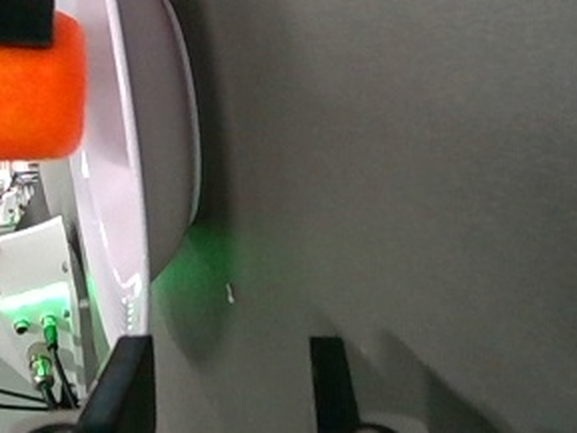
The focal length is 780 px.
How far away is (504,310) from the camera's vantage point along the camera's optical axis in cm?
13.3

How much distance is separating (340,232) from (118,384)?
2.66 inches

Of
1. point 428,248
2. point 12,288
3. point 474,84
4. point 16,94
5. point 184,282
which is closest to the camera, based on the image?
point 474,84

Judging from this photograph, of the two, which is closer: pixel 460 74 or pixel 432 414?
pixel 460 74

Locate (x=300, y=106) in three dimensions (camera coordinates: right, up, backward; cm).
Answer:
(0.3, 2.9, -19.8)

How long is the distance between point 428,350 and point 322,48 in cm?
7.2

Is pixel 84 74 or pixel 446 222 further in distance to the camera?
pixel 84 74

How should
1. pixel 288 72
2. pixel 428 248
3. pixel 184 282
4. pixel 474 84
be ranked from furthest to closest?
pixel 184 282 > pixel 288 72 > pixel 428 248 > pixel 474 84

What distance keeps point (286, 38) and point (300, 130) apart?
0.080ft

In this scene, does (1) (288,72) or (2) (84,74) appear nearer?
(1) (288,72)

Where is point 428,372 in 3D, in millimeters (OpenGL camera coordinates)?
(27, -30, -159)

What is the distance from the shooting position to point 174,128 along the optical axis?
0.885 feet

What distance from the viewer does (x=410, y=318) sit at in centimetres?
16.3

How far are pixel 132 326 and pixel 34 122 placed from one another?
8.7 cm

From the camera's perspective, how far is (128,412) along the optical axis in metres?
0.142

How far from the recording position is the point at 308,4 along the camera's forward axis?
0.183 meters

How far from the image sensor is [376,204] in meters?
0.168

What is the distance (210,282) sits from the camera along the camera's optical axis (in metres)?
0.311

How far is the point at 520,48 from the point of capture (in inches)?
4.59

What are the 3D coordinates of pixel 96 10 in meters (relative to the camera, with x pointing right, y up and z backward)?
(-0.091, 0.097, -0.353)

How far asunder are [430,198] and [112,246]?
25.9 cm

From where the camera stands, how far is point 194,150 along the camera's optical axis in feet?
0.950

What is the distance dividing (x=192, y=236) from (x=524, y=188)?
0.224 meters
